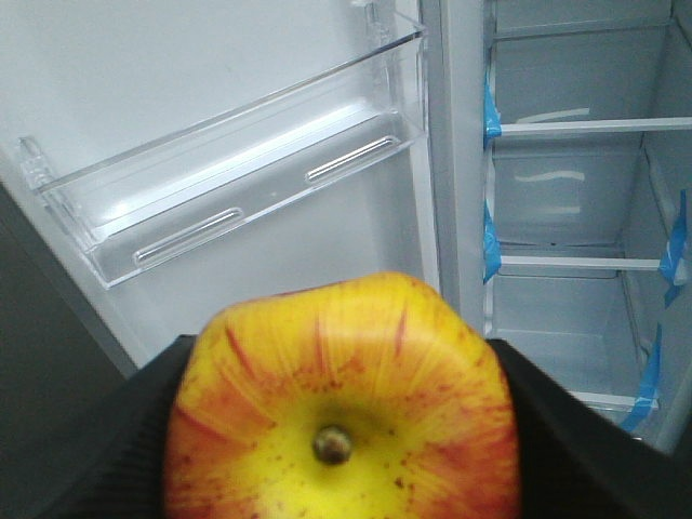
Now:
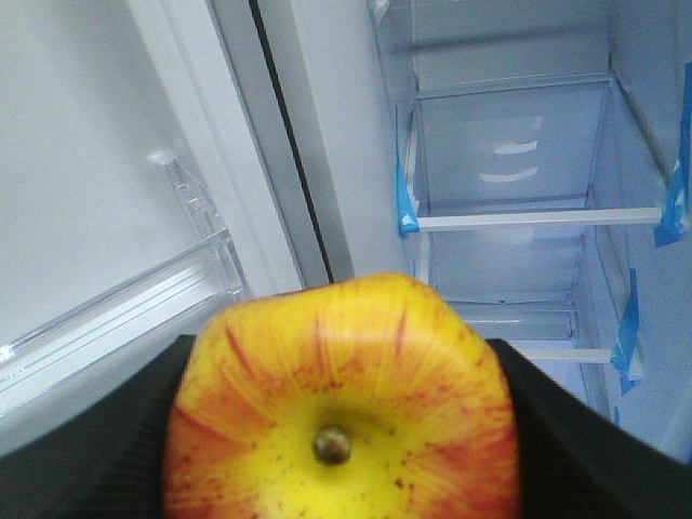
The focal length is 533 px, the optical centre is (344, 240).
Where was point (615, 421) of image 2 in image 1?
[659, 330]
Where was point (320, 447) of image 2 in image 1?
moved
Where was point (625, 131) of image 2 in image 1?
[682, 68]
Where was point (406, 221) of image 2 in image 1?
[490, 126]
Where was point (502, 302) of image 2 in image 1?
[553, 244]
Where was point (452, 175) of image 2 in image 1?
[517, 116]
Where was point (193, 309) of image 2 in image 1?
[366, 126]
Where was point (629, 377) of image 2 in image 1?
[675, 283]
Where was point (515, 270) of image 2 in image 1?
[568, 211]
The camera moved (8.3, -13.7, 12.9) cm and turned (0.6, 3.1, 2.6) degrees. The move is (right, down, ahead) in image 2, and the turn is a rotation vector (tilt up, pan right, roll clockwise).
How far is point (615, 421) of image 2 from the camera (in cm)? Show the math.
In image 1: (659, 330)
Lens distortion: small
With the camera's turn undone = (659, 330) rotated by (-0.6, -3.1, -2.6) degrees = (625, 320)
Shift in y = 320 - 421 = -101 px
Pixels from centre = 320 - 240 = 80 px
Depth = (focal length * move down - pixels from centre * move ahead) / shift = (533 * (-13.7) - 80 * 12.9) / (-101) = (-7302.1 - 1032) / (-101) = -8334.1 / (-101) = 82.5 cm
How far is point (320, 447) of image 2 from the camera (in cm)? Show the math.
In image 1: it moved, so can't triangulate
Depth ≈ 8.7 cm
